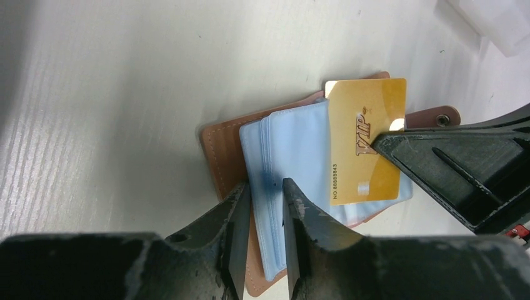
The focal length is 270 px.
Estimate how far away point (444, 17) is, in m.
0.26
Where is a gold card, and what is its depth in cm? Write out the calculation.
Location: (367, 100)
Edges: (365, 79), (371, 200)
Size in the image = sqrt((371 - 365)**2 + (200 - 79)**2) = 121 px
Actual size ~ 8.3 cm
Distance from the camera = focal length * actual size / size in the image = 270 * 8.3 / 121 = 18.5 cm
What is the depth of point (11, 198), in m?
0.10
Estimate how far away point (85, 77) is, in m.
0.11
